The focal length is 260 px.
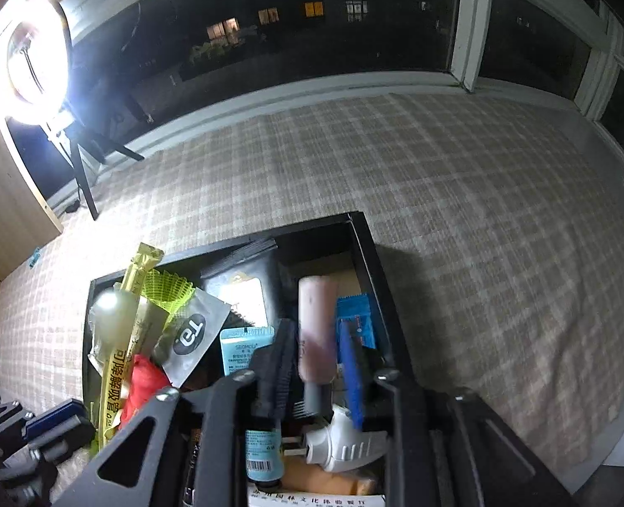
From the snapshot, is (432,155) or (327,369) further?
(432,155)

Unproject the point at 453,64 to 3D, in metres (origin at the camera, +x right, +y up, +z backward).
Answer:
(0.319, 0.437, -0.396)

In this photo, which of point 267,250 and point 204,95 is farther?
point 204,95

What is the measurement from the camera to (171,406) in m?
0.057

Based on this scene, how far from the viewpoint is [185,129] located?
1.344ft

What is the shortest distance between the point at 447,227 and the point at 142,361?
1.031 ft

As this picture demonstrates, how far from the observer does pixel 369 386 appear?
0.074 m

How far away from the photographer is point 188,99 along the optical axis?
40.4 cm

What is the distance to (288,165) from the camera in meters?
0.328

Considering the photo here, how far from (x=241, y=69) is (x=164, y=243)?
368mm

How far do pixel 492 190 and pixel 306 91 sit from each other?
36.4cm

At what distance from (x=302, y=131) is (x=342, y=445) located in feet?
1.274

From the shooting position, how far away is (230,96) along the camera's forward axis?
1.392 ft

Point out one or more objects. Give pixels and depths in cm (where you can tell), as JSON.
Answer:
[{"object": "bright ring light", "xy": [28, 61]}, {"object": "box", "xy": [370, 253], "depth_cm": 19.8}, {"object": "pink tube", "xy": [318, 328], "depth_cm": 11.4}, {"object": "white booklet", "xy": [316, 503]}, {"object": "checked cloth", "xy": [483, 232], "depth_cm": 24.6}, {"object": "teal tube", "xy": [245, 349], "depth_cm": 14.4}]

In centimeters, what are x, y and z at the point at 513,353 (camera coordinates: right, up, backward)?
(19.7, -9.6, -17.8)

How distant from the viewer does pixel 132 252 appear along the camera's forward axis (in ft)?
0.954

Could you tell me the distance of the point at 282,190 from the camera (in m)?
0.305

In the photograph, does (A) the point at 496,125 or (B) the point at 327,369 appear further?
(A) the point at 496,125
